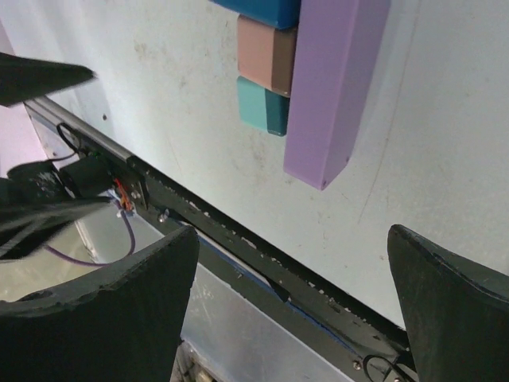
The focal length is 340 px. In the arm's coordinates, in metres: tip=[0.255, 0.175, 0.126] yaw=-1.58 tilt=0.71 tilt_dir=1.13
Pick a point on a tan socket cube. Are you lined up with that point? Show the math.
Tan socket cube: pixel (266, 43)
Where the gripper would land, going straight down: (406, 135)
Error right in the image: about -0.073 m
Error up in the image: about 0.058 m
Image right, in the arm's axes = (cos(yaw), sin(yaw)) = (cos(-1.58), sin(-1.58)) = (-0.009, -1.000)
Image up, in the arm's axes = (-sin(yaw), cos(yaw)) = (1.000, -0.009)
Move = error right * image right + error up * image up = -0.073 * (-0.009, -1.000) + 0.058 * (1.000, -0.009) = (0.059, 0.072) m
Target = tip + move = (0.255, 0.175) + (0.059, 0.072) = (0.314, 0.247) m
Distance to move = sqrt(0.059^2 + 0.072^2) = 0.093 m
Lined up (within 0.02 m)? 0.093 >= 0.02, so no
